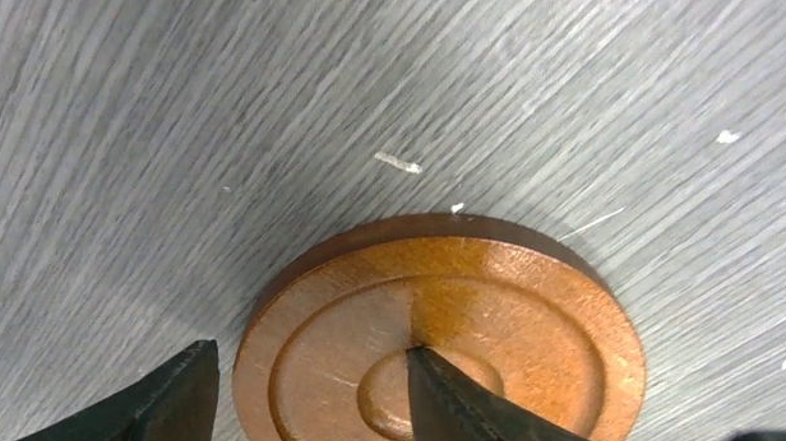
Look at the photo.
To grasp the ringed coaster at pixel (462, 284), the jaws have to slide right.
